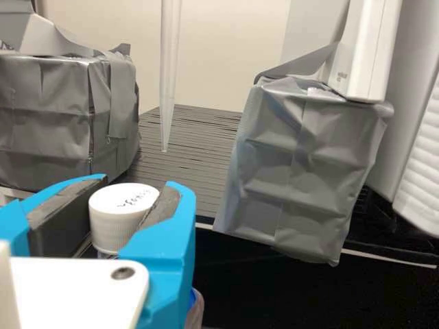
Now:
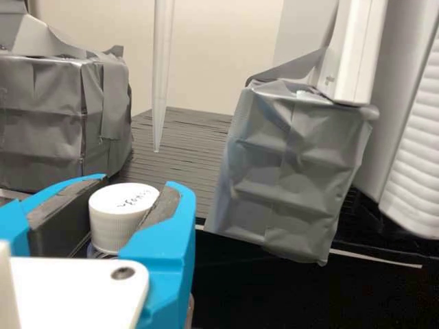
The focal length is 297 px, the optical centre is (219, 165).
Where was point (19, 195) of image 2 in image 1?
[28, 194]
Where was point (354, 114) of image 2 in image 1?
[368, 111]
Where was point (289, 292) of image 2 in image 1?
[300, 292]
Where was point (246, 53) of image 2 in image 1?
[253, 49]
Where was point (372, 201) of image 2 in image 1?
[385, 200]
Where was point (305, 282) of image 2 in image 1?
[316, 282]
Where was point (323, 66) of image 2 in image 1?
[334, 62]
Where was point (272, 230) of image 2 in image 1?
[282, 230]
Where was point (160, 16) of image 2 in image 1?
[168, 13]
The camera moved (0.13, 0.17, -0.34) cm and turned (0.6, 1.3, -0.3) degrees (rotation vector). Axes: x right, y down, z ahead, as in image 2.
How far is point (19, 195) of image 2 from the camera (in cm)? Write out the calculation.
Same point in image 1: (28, 194)
Lens distortion: too large to triangulate
Depth: about 26.7 cm
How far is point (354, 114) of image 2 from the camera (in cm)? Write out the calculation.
Same point in image 1: (368, 111)
Lens distortion: small
Corrected for the turn = (368, 111) rotated by (-0.6, -1.3, 0.3) degrees = (360, 116)
Shift in x = 360 - 354 = 6 px, too small to triangulate
Depth: about 18.2 cm
